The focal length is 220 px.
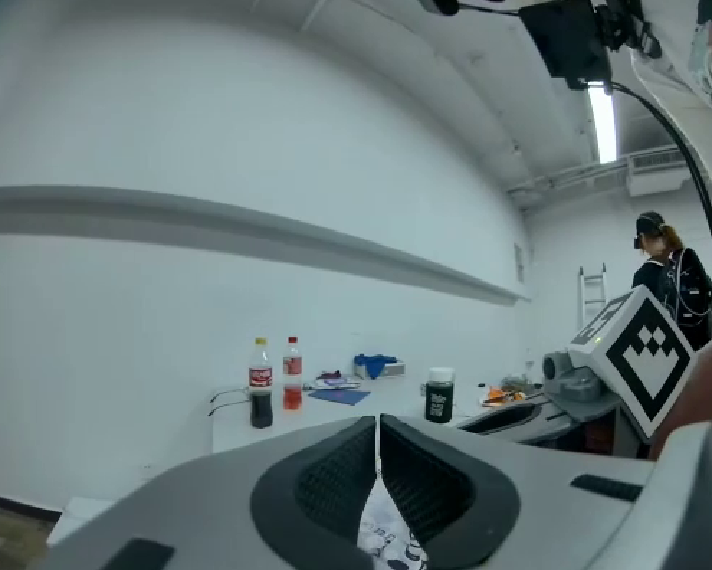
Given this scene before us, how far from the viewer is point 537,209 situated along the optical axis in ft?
9.949

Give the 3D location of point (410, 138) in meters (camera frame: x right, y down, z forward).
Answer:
(0.435, -1.233, 1.632)

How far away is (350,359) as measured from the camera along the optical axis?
48.61 inches

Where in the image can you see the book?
(393, 559)

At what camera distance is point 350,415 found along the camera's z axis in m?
0.639

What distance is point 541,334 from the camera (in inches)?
112.99

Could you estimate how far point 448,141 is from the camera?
1993 millimetres

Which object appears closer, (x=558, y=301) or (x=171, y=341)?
(x=171, y=341)

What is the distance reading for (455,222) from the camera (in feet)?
5.960

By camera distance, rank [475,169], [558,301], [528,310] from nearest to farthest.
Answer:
[475,169]
[558,301]
[528,310]

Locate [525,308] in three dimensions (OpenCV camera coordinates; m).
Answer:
(2.851, 0.345, 3.047)

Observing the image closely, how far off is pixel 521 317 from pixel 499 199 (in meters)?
1.865

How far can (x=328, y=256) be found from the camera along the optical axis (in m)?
1.252

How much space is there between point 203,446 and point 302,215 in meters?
1.204

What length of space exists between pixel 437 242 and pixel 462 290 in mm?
661

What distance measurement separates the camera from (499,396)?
691mm

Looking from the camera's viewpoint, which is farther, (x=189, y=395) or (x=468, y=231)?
(x=468, y=231)

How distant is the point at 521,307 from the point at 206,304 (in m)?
3.920
